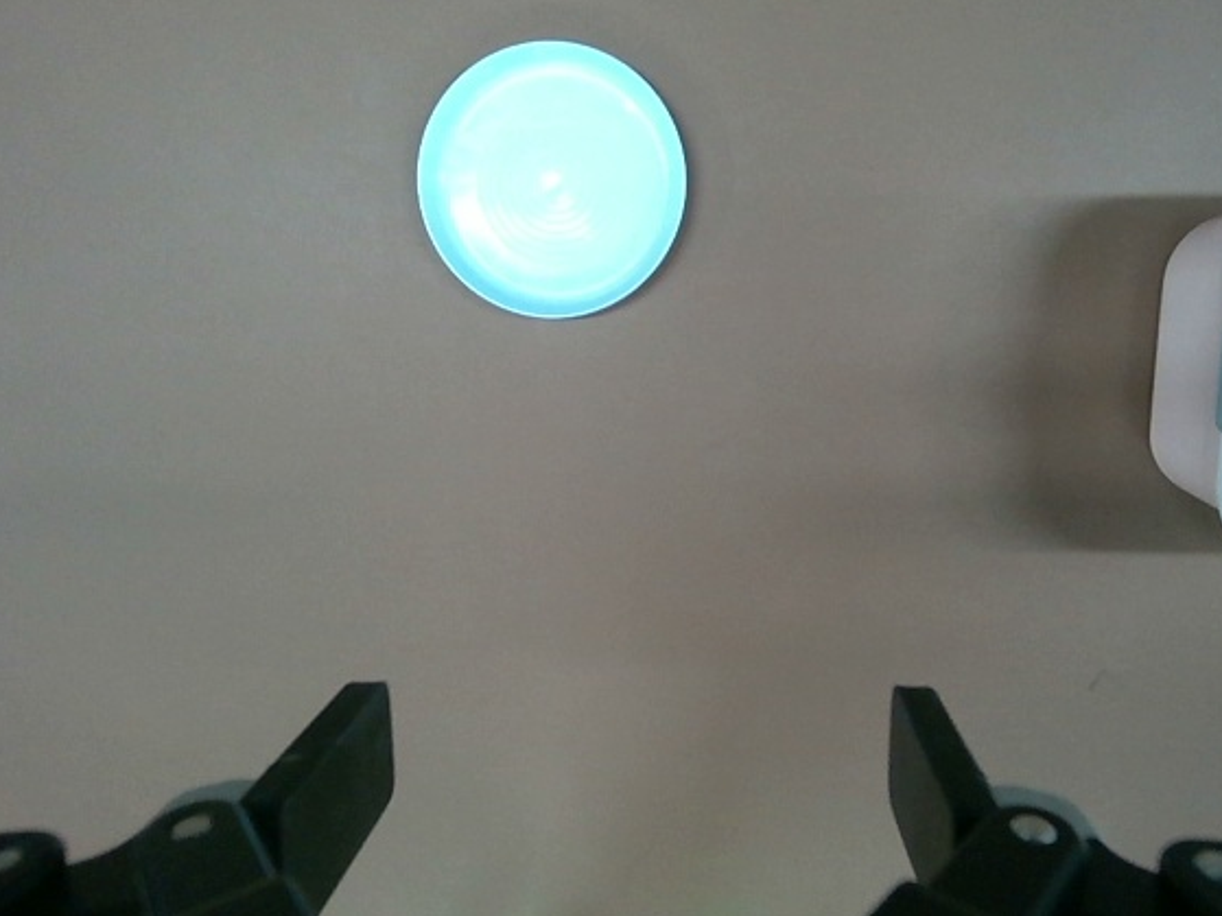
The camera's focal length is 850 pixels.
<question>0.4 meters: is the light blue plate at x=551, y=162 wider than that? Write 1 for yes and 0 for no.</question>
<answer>0</answer>
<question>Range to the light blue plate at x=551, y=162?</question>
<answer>58.7 centimeters.</answer>
